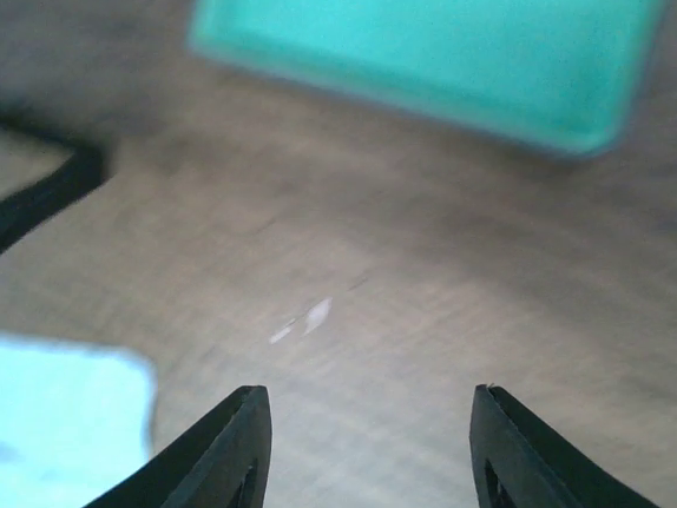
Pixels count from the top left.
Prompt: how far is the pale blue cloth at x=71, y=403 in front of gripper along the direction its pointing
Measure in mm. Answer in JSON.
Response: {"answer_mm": 80}

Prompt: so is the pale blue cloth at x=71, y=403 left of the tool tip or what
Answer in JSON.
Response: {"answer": true}

